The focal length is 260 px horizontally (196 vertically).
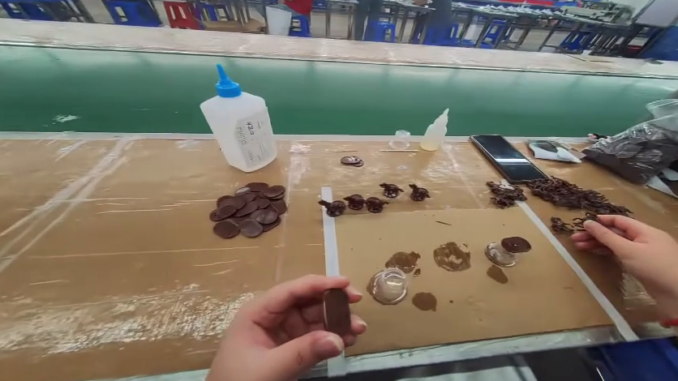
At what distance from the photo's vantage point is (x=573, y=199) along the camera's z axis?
39.7 cm

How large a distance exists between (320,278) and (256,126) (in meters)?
0.273

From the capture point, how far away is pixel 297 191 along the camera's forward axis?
0.406 meters

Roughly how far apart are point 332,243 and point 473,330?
0.603 feet

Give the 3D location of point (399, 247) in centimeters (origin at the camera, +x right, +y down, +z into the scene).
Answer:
(7.7, 9.1, 33.8)

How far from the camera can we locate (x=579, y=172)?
453 millimetres

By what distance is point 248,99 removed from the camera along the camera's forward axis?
32.7 centimetres

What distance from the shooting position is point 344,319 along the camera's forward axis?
7.48 inches

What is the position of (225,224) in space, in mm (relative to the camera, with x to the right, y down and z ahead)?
(-144, 53, 361)

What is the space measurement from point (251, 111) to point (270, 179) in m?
0.144

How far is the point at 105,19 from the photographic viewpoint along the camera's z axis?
3.188 meters

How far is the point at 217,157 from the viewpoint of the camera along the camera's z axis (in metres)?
0.469

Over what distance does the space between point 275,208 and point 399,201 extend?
0.181m

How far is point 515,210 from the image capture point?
0.382 m

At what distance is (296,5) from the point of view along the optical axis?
2765 mm

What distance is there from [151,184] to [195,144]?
0.123m

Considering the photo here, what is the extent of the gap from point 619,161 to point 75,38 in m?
1.653

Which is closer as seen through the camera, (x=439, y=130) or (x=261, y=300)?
(x=261, y=300)

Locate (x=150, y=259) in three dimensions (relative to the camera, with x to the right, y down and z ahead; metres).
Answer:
(-0.210, 0.099, 0.334)
